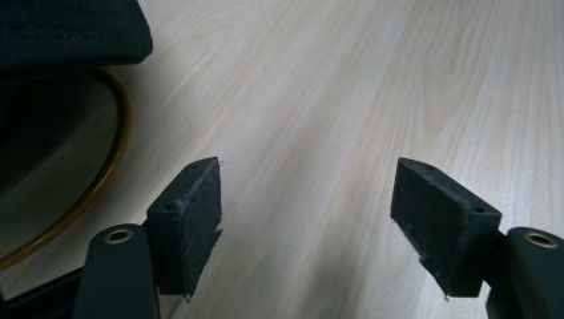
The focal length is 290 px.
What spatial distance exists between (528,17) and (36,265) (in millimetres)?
344

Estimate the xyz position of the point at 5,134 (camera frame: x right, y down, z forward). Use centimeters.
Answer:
(-17.4, -1.6, 18.1)

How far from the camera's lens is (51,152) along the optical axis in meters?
0.172

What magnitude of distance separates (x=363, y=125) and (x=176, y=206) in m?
0.127

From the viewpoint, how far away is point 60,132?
18.0 centimetres

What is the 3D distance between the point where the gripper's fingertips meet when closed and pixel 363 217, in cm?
4.4

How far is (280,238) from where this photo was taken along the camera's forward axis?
0.448ft

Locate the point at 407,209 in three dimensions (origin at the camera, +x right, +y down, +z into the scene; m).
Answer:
(0.040, 0.016, 0.092)

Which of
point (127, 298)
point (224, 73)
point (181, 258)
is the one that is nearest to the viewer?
point (127, 298)

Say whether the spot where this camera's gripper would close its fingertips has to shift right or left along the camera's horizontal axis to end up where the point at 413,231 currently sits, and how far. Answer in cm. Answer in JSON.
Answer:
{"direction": "right", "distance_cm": 3.1}

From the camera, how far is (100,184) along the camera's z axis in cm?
15.6

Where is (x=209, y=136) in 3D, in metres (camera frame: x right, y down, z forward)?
(-0.043, -0.014, 0.172)

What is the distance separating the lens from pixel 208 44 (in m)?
0.218

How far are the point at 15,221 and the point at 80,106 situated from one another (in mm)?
79

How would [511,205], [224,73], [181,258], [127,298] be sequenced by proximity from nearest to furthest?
[127,298] < [181,258] < [511,205] < [224,73]

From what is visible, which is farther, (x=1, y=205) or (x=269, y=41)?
(x=269, y=41)

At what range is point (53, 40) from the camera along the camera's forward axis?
0.061m

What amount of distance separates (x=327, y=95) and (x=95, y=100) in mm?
155

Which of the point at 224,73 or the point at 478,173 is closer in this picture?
the point at 478,173

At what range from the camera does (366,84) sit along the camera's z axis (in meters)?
0.185

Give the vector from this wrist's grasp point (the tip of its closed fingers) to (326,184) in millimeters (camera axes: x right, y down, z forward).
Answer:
(13, 5, 36)

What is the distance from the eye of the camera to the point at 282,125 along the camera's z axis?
0.564 ft

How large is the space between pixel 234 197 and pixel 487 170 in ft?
0.429

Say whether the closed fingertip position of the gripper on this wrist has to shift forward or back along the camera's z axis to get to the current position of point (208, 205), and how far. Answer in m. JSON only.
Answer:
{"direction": "back", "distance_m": 0.028}

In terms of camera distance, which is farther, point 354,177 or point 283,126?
point 283,126

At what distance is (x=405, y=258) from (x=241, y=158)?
0.095 m

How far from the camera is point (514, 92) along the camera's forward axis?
174 millimetres
